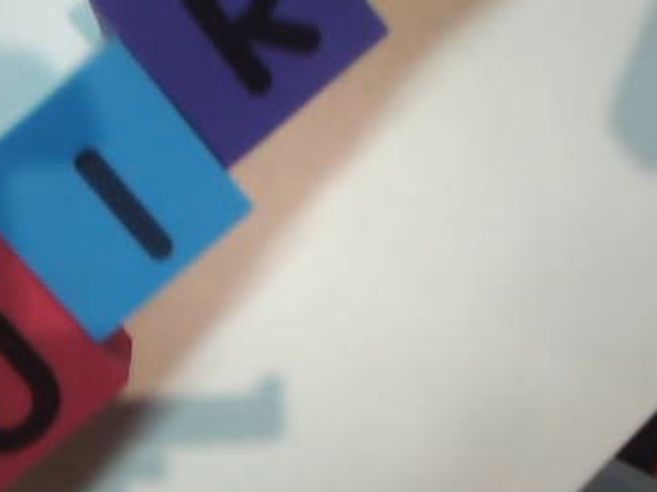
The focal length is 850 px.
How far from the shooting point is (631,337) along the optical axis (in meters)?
0.282

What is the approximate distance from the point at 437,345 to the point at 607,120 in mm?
87

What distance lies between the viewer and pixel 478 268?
0.882ft

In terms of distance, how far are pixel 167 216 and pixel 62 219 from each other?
2.4 cm

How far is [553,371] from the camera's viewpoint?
278 millimetres

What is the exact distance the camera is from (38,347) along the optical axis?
19.4 cm

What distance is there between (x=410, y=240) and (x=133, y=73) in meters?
0.107

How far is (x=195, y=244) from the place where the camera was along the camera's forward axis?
200 mm

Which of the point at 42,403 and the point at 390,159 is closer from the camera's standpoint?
the point at 42,403

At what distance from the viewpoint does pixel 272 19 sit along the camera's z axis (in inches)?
7.75

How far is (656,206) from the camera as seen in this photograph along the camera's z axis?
279 millimetres

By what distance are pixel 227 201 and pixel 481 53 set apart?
104 mm

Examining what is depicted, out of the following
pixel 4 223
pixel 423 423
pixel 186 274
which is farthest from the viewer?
pixel 423 423

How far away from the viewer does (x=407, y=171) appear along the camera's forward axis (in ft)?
0.854

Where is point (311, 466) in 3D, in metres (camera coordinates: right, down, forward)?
(-0.005, 0.069, 0.265)

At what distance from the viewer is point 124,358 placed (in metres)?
0.213

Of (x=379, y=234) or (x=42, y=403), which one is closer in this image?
(x=42, y=403)

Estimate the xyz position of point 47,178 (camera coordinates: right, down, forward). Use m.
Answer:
(-0.064, -0.015, 0.190)

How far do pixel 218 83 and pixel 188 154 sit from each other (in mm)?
18

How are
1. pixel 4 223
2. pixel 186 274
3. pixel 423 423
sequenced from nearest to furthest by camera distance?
pixel 4 223 → pixel 186 274 → pixel 423 423

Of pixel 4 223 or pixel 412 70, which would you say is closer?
pixel 4 223

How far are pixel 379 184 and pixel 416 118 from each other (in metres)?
0.023

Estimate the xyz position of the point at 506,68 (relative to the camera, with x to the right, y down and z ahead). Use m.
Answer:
(0.053, -0.054, 0.263)
